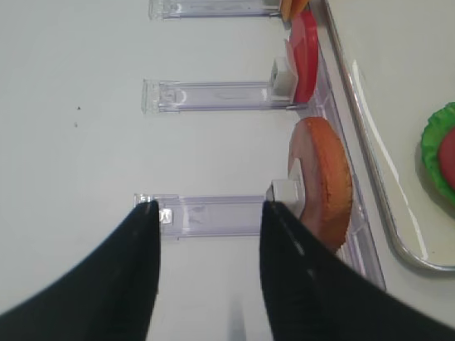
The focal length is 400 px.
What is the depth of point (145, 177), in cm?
35.1
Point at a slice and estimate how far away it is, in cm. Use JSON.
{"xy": [316, 143], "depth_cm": 26.1}
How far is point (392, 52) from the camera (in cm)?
43.7
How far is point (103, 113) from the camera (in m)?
0.391
